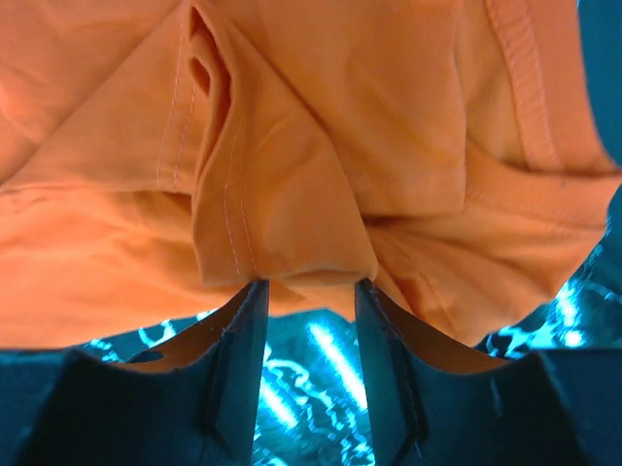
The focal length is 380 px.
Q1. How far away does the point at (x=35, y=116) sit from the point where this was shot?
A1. ~13.7 centimetres

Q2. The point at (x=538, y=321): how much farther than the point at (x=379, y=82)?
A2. ~7.6 centimetres

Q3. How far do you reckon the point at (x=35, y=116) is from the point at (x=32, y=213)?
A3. ~3.7 centimetres

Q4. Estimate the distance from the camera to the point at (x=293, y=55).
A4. ~12.7 centimetres

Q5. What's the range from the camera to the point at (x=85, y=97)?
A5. ~13.5 centimetres

